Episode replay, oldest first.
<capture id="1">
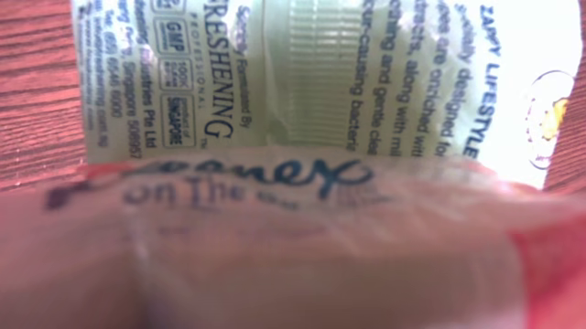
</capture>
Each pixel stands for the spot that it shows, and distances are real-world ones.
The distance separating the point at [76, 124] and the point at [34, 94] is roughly 0.021 meters.
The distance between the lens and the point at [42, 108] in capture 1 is 0.134 meters.
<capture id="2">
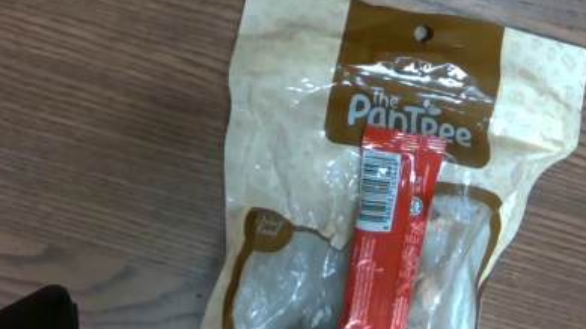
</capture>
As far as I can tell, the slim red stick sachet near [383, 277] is 0.203 meters from the camera.
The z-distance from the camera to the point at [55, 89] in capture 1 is 0.134 meters.
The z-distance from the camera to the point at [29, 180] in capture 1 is 0.135 meters.
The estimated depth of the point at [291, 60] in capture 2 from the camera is 0.201 meters.
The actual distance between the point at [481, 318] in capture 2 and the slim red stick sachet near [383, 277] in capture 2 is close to 0.077 meters.
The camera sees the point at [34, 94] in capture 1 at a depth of 0.132 meters.
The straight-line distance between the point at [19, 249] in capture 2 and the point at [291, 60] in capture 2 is 0.168 meters.
